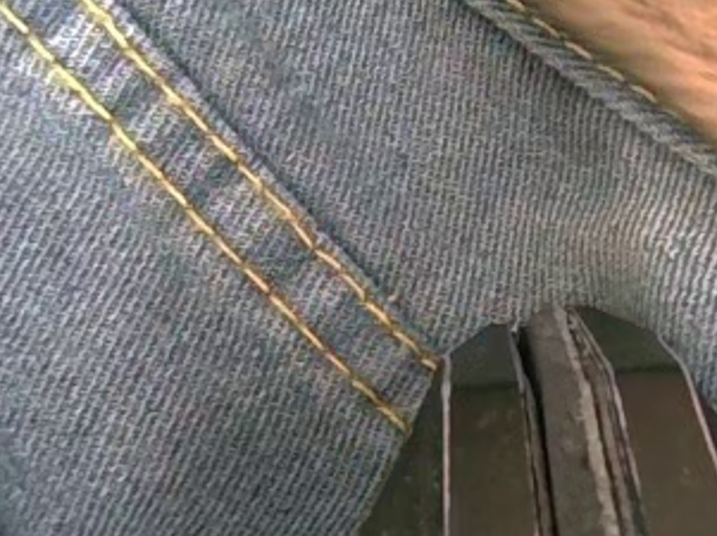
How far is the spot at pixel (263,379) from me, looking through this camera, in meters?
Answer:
0.096
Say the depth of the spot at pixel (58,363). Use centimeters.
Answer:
9.6
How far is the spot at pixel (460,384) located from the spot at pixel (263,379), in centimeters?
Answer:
2.8
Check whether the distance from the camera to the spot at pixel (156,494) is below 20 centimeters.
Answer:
yep
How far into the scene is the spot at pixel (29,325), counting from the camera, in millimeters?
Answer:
96
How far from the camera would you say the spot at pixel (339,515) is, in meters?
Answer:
0.094
